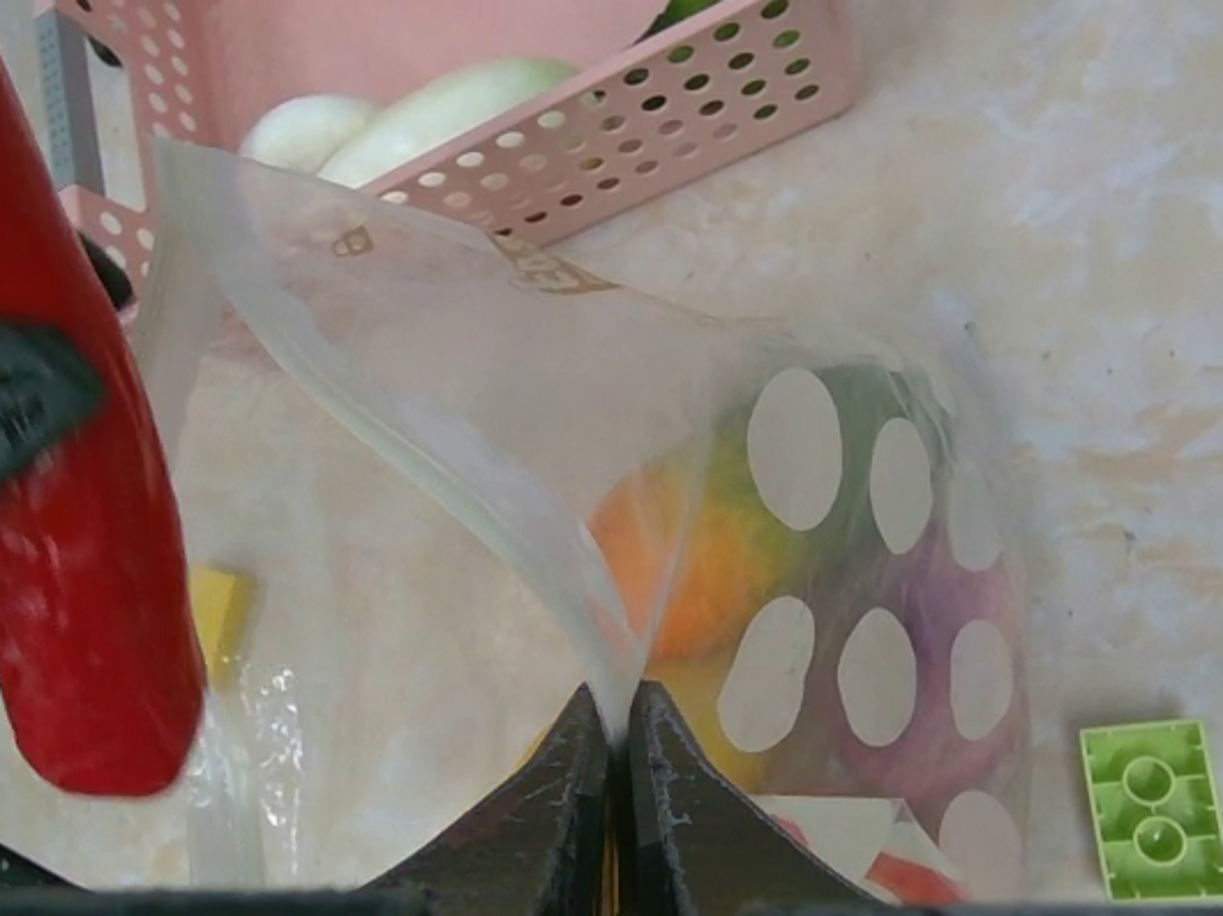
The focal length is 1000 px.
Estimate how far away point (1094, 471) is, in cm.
30.7
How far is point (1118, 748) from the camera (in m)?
0.279
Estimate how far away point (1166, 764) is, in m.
0.270
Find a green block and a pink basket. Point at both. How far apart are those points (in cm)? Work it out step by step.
Green block: at (1148, 771), depth ≈ 27.6 cm
Pink basket: at (711, 91), depth ≈ 31.6 cm
Difference across the image ≈ 23.9 cm
Depth difference = 31.6 - 27.6 = 4.0 cm
Straight-line distance = √(difference across the image² + depth difference²) = √(23.9² + 4.0²) = 24.2 cm
